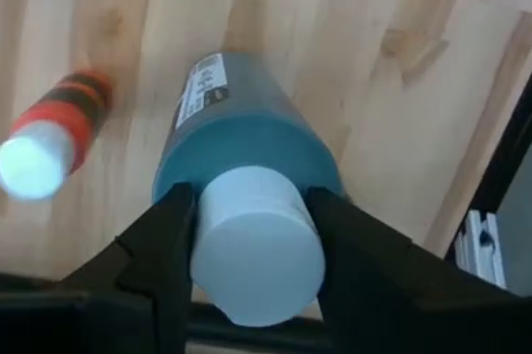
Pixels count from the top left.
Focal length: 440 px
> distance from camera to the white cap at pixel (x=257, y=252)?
About 84 mm.
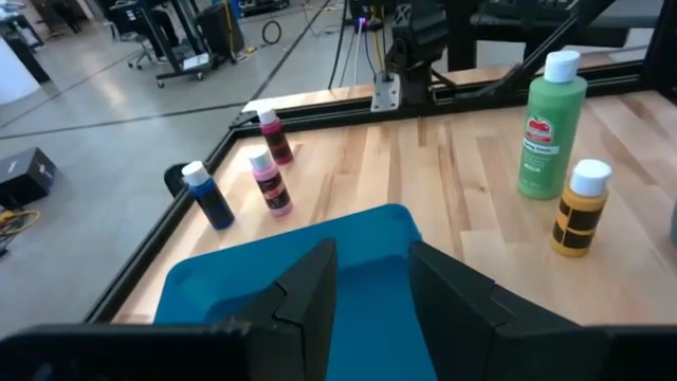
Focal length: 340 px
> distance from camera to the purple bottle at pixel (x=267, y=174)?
About 444 mm.
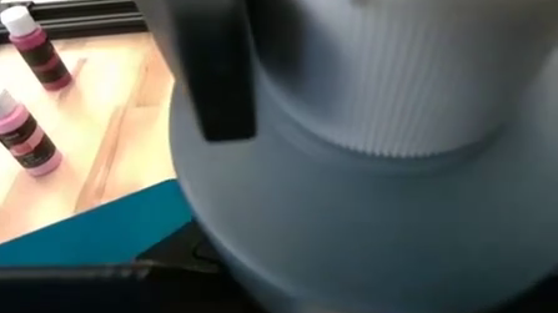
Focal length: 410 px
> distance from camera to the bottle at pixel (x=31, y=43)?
About 440 mm.
